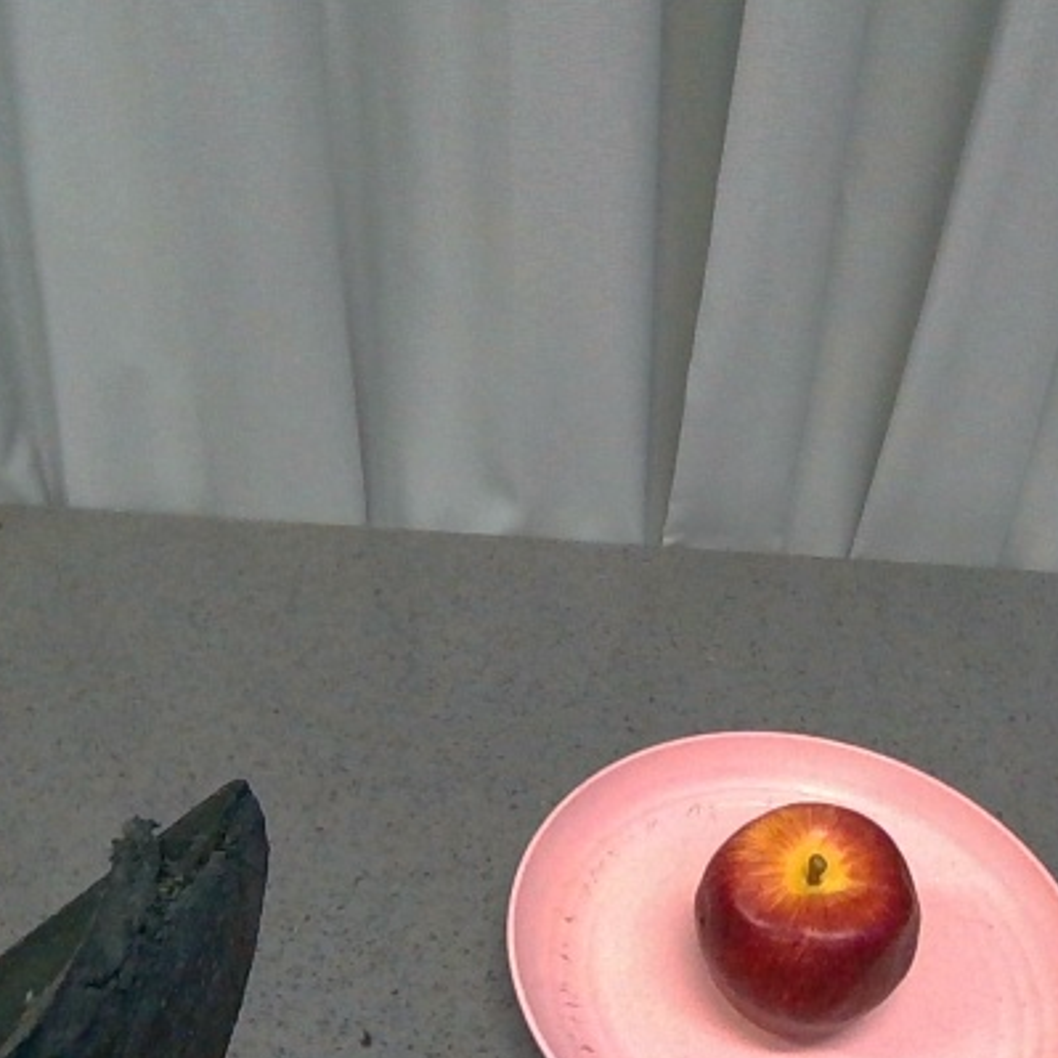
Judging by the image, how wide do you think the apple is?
7.9 cm.
